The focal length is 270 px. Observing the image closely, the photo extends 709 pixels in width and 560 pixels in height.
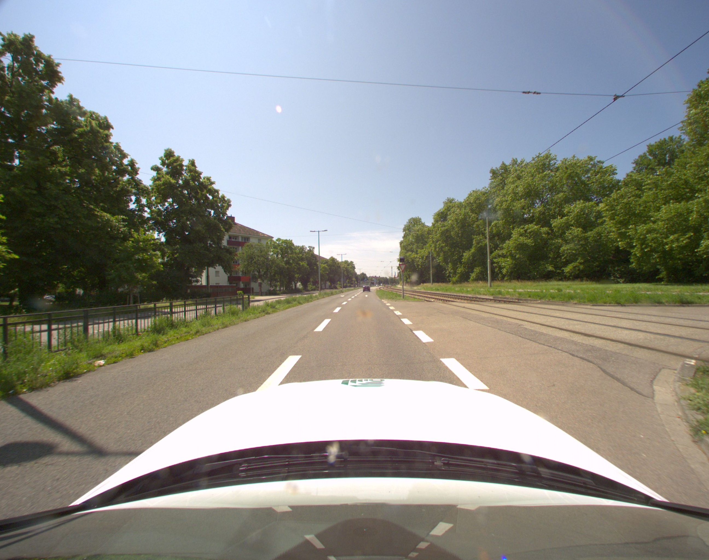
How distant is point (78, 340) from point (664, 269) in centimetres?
4966

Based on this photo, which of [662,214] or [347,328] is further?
[662,214]

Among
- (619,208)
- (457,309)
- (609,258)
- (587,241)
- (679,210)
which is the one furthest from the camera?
(609,258)

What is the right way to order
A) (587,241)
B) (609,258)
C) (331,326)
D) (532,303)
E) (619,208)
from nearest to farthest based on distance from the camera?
(331,326)
(532,303)
(619,208)
(587,241)
(609,258)

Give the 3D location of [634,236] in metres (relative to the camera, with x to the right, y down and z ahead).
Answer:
(28.30, -4.29, 27.29)

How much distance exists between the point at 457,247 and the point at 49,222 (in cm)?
6087

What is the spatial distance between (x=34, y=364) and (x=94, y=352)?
1.18 metres

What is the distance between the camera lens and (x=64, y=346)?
647cm

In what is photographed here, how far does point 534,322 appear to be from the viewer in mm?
8440

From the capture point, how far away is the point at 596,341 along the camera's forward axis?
562cm

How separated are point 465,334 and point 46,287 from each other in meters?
29.4

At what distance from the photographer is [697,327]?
672 centimetres

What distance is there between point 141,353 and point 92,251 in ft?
63.9

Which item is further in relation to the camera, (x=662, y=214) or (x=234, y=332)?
(x=662, y=214)

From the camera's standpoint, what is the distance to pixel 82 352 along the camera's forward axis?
5.64 meters

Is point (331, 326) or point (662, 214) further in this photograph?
point (662, 214)

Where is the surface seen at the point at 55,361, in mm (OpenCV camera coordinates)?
(-5372, 1455, 4687)

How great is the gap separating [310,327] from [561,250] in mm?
47463

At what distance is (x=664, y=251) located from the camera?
2937cm

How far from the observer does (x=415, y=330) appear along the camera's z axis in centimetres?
818

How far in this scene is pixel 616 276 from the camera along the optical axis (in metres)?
40.1

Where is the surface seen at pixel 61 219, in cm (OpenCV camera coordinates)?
(-1896, -371, 1691)

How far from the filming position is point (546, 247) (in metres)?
46.0
